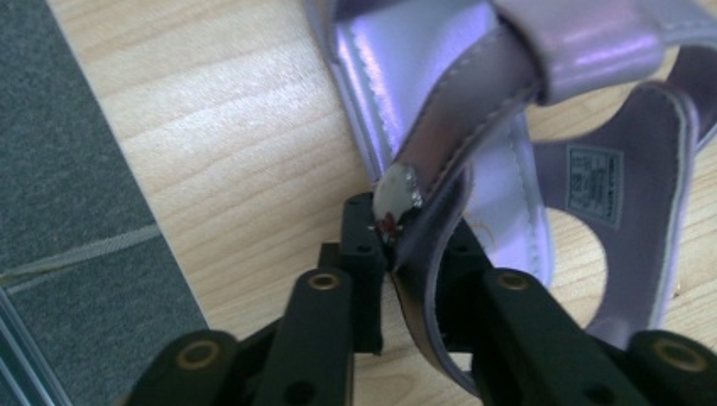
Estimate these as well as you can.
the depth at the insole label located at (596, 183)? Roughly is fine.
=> 0.08 meters.
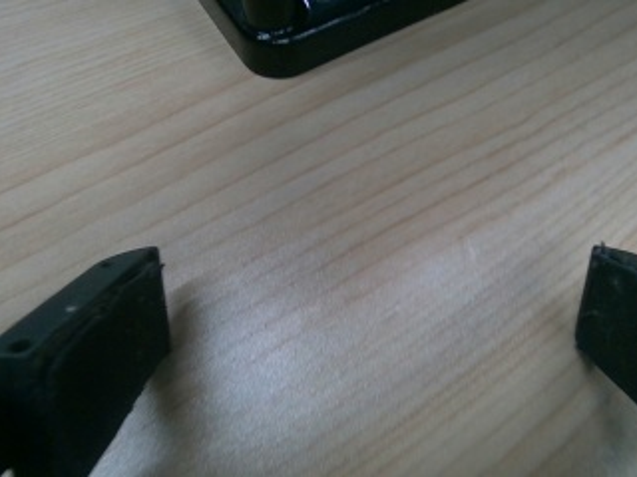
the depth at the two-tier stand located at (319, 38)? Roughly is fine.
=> 0.12 meters.
